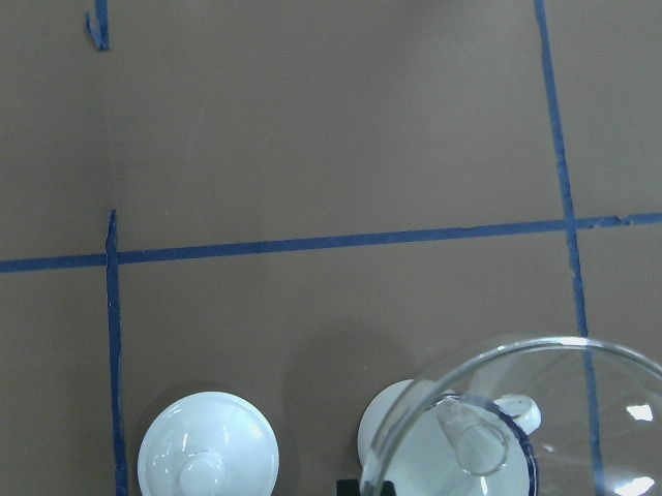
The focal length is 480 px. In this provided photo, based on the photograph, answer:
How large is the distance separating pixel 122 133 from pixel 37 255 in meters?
0.121

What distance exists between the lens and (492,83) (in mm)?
444

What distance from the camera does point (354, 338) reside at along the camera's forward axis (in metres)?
0.409

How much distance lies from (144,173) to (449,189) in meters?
0.264

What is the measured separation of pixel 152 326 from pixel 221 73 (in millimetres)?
223

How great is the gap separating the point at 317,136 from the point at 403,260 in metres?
0.133

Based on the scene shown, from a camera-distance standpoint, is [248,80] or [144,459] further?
[248,80]

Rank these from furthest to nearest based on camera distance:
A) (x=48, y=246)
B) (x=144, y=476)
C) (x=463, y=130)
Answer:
(x=463, y=130)
(x=48, y=246)
(x=144, y=476)

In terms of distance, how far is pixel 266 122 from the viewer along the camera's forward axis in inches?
16.46

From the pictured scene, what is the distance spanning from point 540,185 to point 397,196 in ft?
0.439

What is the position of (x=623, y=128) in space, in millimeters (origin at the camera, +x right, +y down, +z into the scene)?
(276, -115, 452)

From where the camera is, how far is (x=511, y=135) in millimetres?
440

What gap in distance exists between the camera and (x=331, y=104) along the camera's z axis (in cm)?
42.6

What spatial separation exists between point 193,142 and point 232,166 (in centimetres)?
3.8

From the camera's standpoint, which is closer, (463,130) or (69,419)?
(69,419)

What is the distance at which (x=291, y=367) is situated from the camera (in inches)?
15.80

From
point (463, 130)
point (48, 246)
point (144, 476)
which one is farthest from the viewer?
point (463, 130)

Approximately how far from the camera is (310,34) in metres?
0.431

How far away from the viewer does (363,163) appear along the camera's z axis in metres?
0.423

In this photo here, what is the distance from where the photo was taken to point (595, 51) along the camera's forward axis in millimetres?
457

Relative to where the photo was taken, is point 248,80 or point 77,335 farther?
point 248,80

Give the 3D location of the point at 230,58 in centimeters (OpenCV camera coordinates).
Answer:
(-8.9, -16.8, 42.1)

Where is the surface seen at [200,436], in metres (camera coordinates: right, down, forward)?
(-0.101, 0.144, 0.369)
